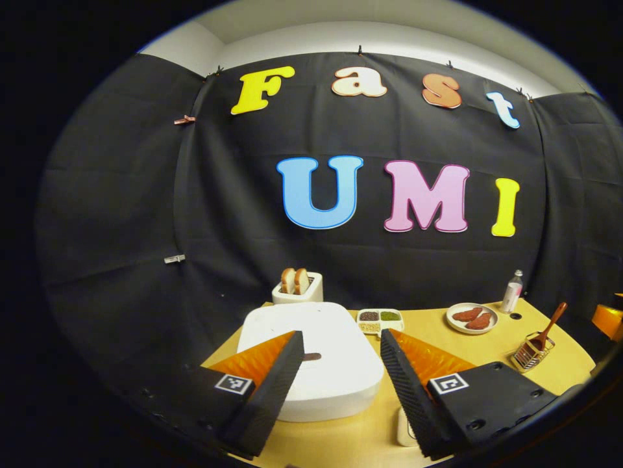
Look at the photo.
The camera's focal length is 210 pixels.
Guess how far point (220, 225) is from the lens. Point (220, 225) sits about 854 millimetres away.
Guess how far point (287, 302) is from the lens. Point (287, 302) sits about 592 millimetres away.
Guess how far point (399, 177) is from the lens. Point (399, 177) sits about 689 millimetres away.
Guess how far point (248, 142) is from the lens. Point (248, 142) sits about 790 millimetres away.
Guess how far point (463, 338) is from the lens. Point (463, 338) sits about 442 millimetres away.
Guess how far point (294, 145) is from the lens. Point (294, 145) sits about 756 millimetres away.
